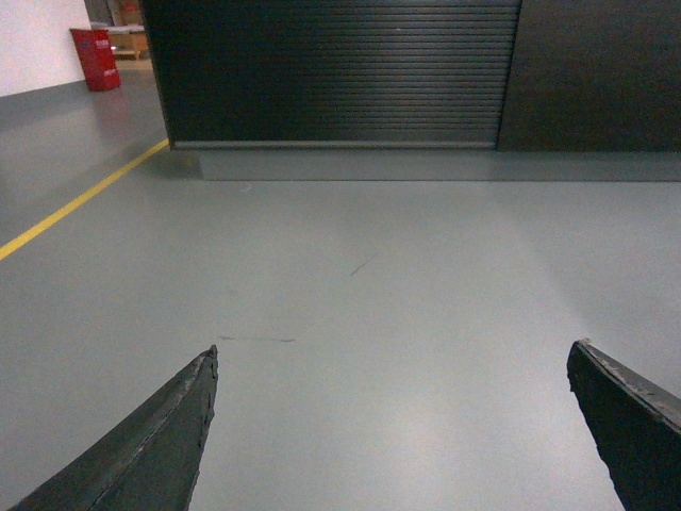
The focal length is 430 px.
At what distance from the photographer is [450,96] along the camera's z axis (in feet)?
5.204

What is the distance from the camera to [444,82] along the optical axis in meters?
1.562

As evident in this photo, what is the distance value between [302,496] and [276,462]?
7.4 centimetres

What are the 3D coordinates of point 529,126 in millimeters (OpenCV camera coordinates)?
(689, -525, 1614)

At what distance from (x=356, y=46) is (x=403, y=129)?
1.122 ft

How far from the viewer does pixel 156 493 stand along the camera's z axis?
0.076 meters

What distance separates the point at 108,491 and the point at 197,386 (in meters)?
0.025

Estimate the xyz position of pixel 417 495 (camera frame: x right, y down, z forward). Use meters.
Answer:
(0.108, 0.359, 0.658)

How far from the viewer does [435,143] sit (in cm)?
167.1

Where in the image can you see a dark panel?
[596, 75]

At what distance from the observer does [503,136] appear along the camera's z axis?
163.7cm

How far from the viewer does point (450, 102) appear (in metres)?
1.597

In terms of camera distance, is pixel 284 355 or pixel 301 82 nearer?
pixel 284 355

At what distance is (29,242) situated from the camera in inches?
53.56

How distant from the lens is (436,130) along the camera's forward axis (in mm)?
1647

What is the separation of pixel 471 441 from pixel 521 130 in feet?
4.227

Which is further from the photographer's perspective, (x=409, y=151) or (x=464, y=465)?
(x=409, y=151)

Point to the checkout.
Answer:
(341, 69)

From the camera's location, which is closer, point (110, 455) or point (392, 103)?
point (110, 455)
